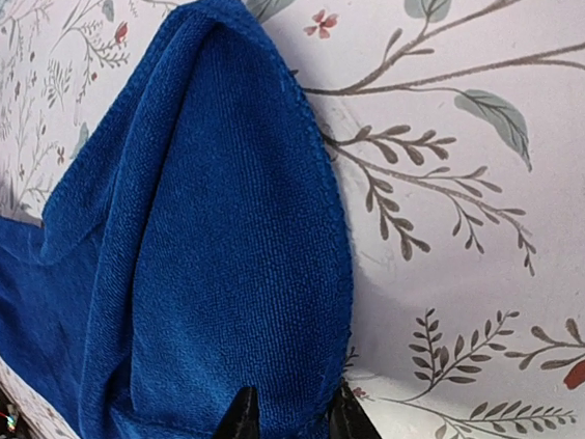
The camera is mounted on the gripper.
* **the spot at <95, 385>/the spot at <226, 100> closer to camera:** spot at <226, 100>
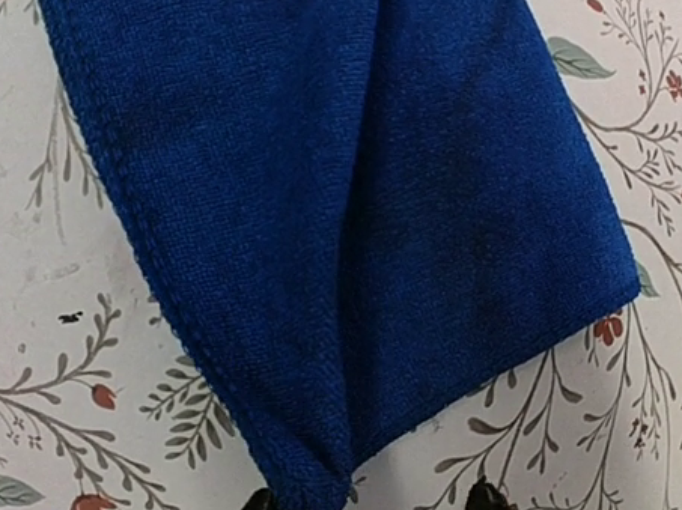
* **the spot at <48, 313>/the spot at <508, 351> closer to camera:** spot at <48, 313>
